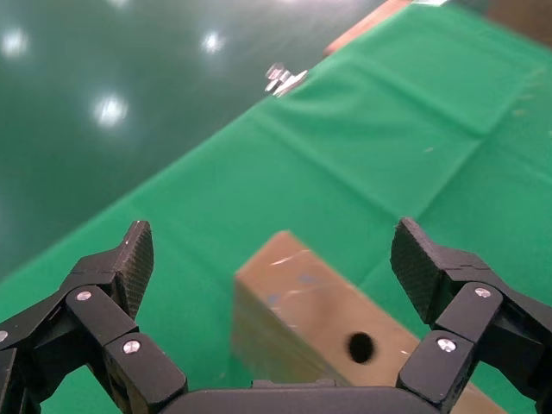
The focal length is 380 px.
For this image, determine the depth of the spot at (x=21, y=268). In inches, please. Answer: about 18.7 inches
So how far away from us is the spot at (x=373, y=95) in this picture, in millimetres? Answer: about 729 millimetres
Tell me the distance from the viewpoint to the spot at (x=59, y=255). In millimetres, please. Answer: about 493 millimetres
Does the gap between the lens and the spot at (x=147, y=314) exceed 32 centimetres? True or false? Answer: true
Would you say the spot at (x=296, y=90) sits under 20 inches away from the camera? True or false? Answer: false
